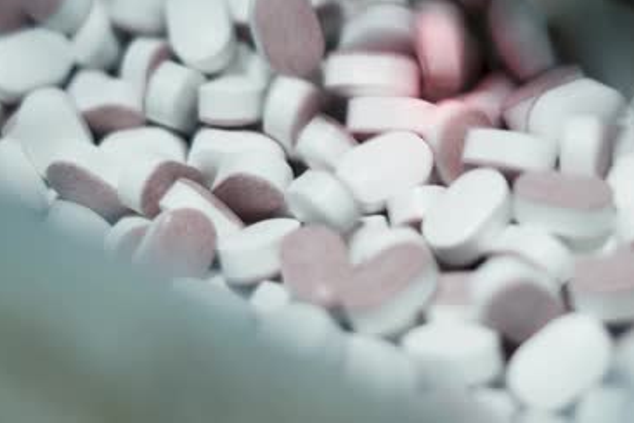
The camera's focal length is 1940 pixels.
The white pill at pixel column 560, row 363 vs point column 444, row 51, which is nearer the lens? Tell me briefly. The white pill at pixel column 560, row 363 is nearer.
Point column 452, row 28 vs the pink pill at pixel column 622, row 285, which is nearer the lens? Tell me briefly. The pink pill at pixel column 622, row 285 is nearer.
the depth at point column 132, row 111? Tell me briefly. Estimated at 32.8 cm.
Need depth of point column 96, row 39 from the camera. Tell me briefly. Estimated at 34.0 cm.
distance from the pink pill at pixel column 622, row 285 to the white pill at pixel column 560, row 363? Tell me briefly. The distance is about 1.4 cm.
